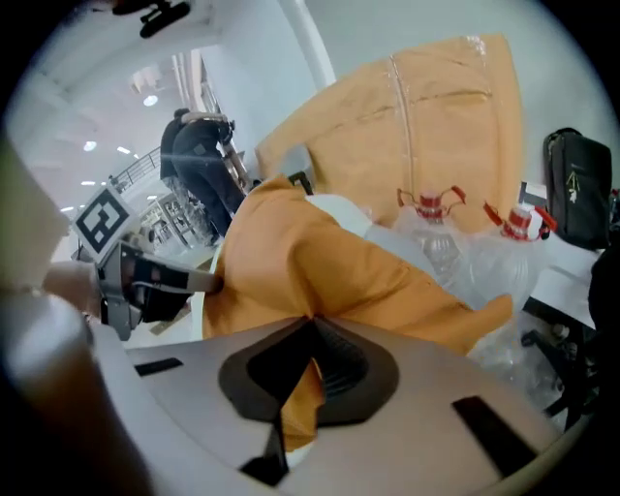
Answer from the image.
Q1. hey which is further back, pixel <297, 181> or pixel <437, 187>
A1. Pixel <297, 181>

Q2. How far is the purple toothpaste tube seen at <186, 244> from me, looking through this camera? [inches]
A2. The camera can't see the purple toothpaste tube from here.

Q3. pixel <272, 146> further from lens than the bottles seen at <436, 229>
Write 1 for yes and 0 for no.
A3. 1

